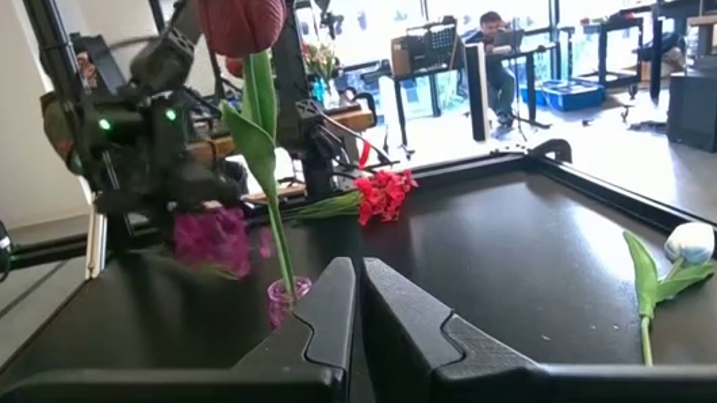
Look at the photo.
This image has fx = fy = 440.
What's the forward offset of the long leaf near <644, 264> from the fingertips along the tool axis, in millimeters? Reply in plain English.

The gripper's remaining advance to be level with the long leaf near <644, 264> is 254 mm.

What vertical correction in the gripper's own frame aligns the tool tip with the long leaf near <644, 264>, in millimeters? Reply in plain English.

The up/down offset of the long leaf near <644, 264> from the tool axis, in the gripper's own frame, is 129 mm down.

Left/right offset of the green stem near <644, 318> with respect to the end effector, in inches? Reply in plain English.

The off-center distance of the green stem near <644, 318> from the gripper centerline is 10.1 in right.

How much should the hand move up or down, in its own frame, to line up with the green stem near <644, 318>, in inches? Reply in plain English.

The TCP, moving up or down in the gripper frame to center on the green stem near <644, 318>, needs to go 6.2 in down.

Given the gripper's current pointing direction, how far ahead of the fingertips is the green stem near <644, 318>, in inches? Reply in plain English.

To be level with the green stem near <644, 318>, the gripper must still advance 8.3 in.

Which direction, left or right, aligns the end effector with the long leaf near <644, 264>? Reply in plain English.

The long leaf near <644, 264> is positioned to the gripper's right.

